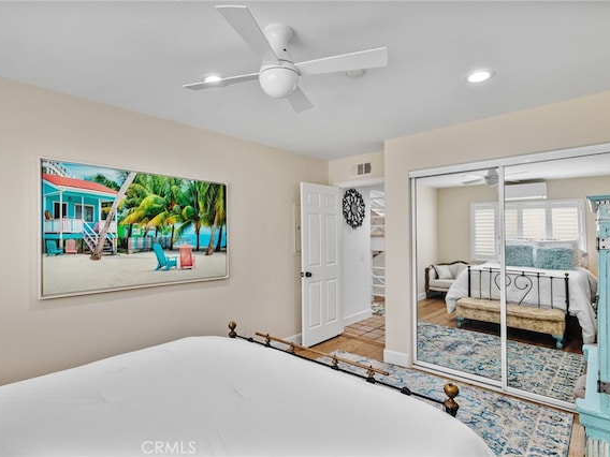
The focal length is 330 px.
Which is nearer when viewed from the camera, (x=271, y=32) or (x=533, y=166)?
(x=271, y=32)

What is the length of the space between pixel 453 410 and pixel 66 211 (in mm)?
2722

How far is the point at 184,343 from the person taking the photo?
220cm

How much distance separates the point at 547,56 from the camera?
2.04m

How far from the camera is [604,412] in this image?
1423 millimetres

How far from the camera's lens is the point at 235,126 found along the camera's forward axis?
3.18 meters

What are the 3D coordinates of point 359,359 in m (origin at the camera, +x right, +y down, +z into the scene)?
(0.60, 1.47, 3.73)

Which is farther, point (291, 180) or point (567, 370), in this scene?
point (291, 180)

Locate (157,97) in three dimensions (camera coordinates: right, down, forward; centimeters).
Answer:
(-113, -100, 249)

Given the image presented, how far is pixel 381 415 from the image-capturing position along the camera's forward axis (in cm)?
137

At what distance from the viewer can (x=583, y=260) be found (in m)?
2.68

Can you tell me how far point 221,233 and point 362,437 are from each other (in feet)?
8.15

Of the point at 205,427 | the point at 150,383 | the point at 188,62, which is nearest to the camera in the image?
the point at 205,427

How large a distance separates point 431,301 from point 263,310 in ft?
5.99

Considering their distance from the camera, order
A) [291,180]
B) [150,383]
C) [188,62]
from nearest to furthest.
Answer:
[150,383], [188,62], [291,180]

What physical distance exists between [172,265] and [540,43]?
10.0 ft

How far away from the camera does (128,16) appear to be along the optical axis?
159 cm

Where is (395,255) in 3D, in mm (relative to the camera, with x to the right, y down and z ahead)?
(982, 298, 3646)

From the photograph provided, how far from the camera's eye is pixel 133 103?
2.60 m

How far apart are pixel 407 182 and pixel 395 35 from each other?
1.96m

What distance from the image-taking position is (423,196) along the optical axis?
3565mm

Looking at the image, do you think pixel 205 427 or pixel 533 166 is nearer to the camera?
pixel 205 427

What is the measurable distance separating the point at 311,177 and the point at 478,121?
6.76 feet
